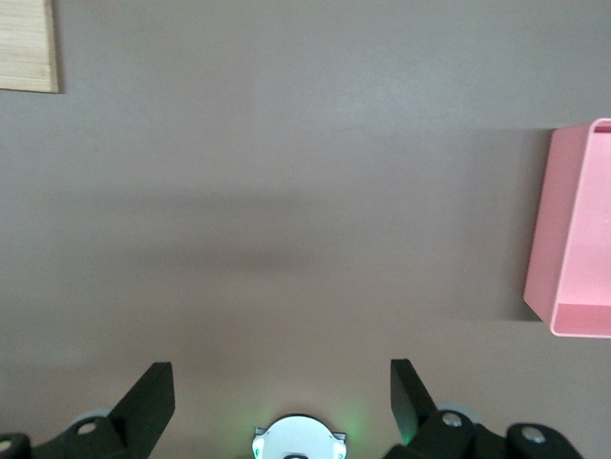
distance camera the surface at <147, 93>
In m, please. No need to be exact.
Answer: About 0.60 m.
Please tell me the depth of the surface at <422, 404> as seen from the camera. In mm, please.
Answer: Its depth is about 115 mm.
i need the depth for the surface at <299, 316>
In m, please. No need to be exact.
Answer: Roughly 0.68 m.
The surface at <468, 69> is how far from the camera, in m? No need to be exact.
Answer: I'd say 0.57 m.
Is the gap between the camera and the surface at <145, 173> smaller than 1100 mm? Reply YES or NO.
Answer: YES
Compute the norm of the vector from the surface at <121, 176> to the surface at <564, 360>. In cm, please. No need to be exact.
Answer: About 87 cm.
